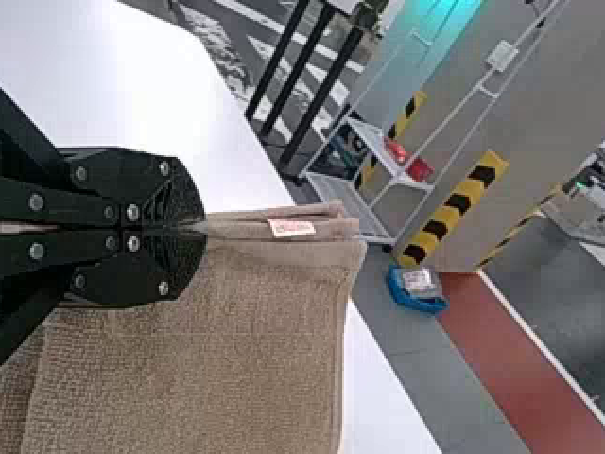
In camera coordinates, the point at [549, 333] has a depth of 2.7 metres.
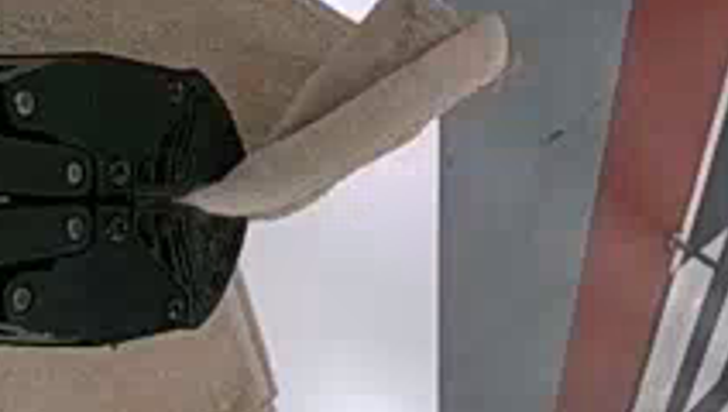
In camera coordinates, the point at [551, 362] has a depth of 3.1 metres.
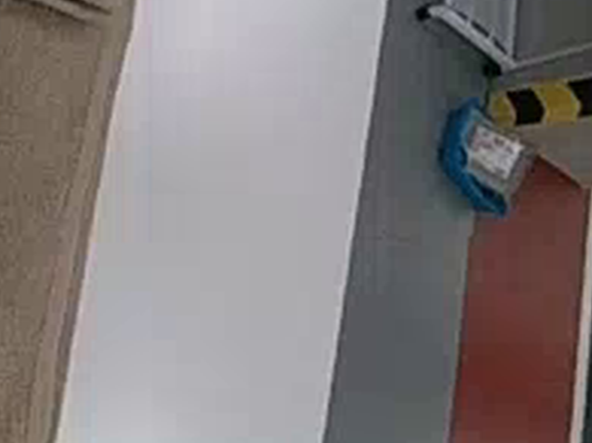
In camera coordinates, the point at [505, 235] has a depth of 2.3 metres.
